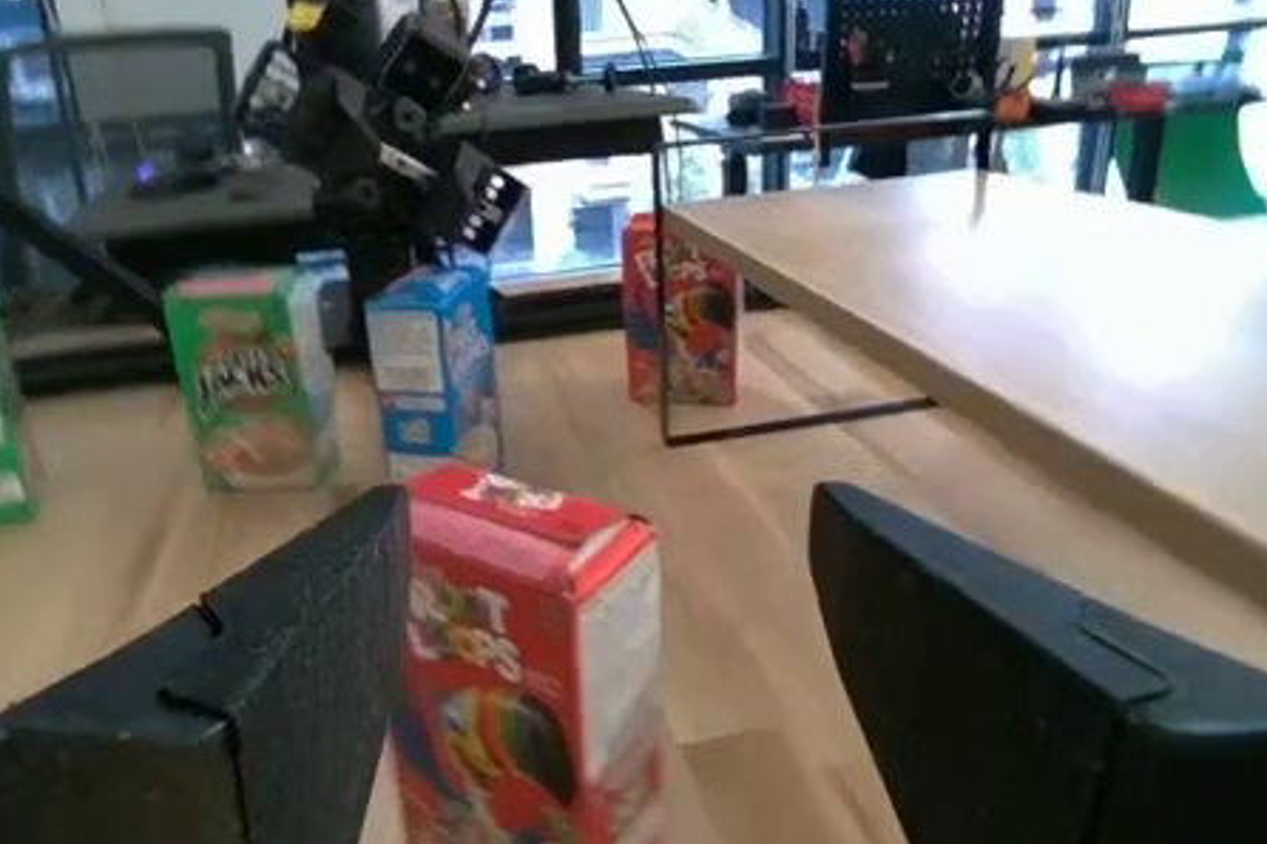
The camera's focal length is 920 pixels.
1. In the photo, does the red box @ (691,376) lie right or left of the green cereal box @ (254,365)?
right
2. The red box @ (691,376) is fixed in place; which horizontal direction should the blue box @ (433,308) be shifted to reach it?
right
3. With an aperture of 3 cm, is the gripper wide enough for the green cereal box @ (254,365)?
No.
